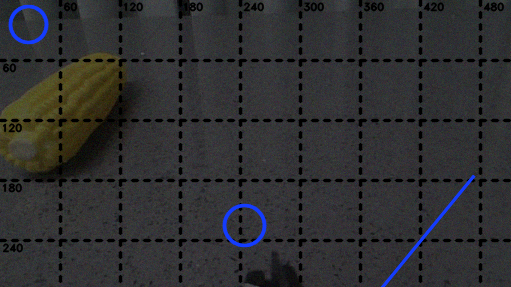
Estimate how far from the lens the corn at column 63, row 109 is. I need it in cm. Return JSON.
{"result_cm": 28.8}

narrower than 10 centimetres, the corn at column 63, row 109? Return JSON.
{"result": true}

